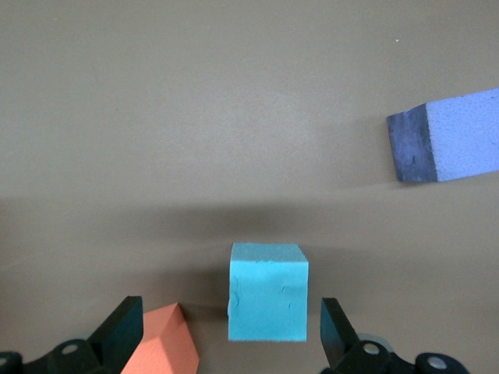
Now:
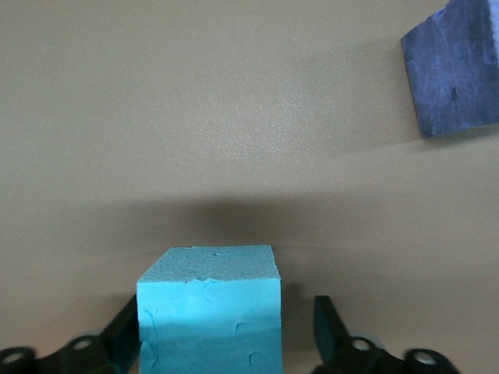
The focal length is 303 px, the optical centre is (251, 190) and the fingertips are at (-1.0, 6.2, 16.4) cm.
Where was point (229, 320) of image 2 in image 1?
[279, 284]
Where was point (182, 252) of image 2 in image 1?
[244, 246]
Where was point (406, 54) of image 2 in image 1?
[389, 128]
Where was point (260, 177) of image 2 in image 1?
[291, 200]
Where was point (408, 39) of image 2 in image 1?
[390, 119]
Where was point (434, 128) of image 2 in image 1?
[404, 176]
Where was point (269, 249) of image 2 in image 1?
[297, 246]
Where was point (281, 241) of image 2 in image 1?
[302, 241]
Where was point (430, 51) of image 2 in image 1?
[402, 131]
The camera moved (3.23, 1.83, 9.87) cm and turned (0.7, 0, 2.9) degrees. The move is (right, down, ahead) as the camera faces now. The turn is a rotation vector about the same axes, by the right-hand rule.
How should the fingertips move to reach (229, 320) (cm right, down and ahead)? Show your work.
Match in image 1: (279, 284)
Lens distortion: small
With the camera's turn undone = (279, 284) rotated by (-0.7, 0, -2.9) degrees = (284, 287)
Shift in x = 284 - 229 = 55 px
Pixels from centre = 284 - 251 = 33 px
Depth = (focal length * move right - pixels from centre * move ahead) / shift = (303 * 3.23 - 33 * 9.87) / 55 = (978.69 - 325.71) / 55 = 652.98 / 55 = 11.9 cm
Right of the camera = (x - centre x) * depth / focal length = (229 - 251) * 11.9 / 303 = -0.9 cm
Down from the camera = (y - centre y) * depth / focal length = (320 - 190) * 11.9 / 303 = 5.1 cm
Offset = (right, down, depth) - fingertips = (-0.9, 5.1, 11.9) - (-1.0, 6.2, 16.4) = (0.1, -1.1, -4.5) cm
Would closing now pinch that exact spot? maybe
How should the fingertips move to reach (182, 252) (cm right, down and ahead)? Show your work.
Match in image 1: (244, 246)
Lens distortion: small
With the camera's turn undone = (244, 246) rotated by (-0.7, 0, -2.9) degrees = (247, 250)
Shift in x = 247 - 182 = 65 px
Pixels from centre = 247 - 251 = -4 px
Depth = (focal length * move right - pixels from centre * move ahead) / shift = (303 * 3.23 - (-4) * 9.87) / 65 = (978.69 - (-39.48)) / 65 = 1018.17 / 65 = 15.7 cm
Right of the camera = (x - centre x) * depth / focal length = (182 - 251) * 15.7 / 303 = -3.6 cm
Down from the camera = (y - centre y) * depth / focal length = (252 - 190) * 15.7 / 303 = 3.2 cm
Offset = (right, down, depth) - fingertips = (-3.6, 3.2, 15.7) - (-1.0, 6.2, 16.4) = (-2.6, -3.0, -0.7) cm
Would closing now pinch that exact spot? no
